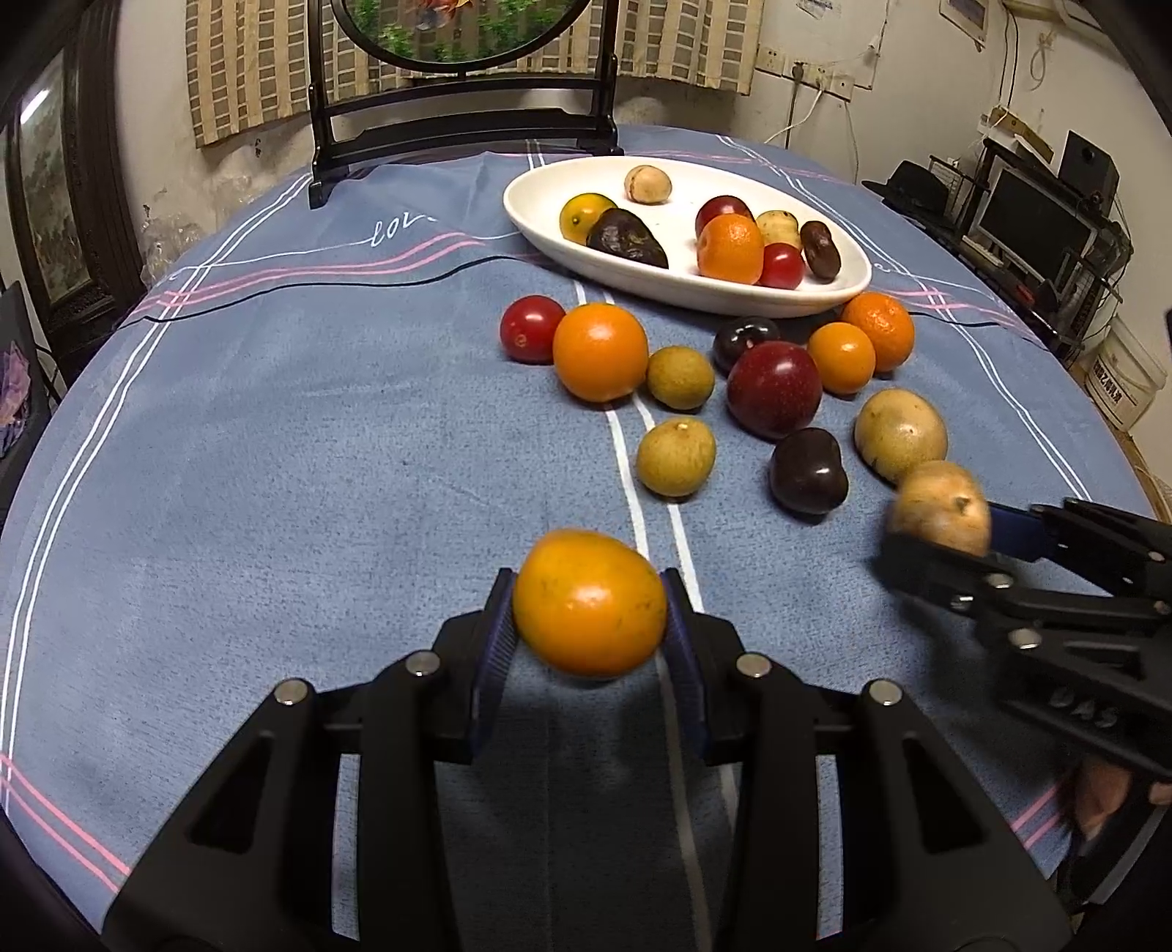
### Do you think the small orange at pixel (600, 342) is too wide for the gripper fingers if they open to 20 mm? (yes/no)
Yes

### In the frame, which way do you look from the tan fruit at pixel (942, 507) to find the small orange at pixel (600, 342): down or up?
up

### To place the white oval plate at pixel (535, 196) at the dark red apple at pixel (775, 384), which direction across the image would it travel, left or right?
right

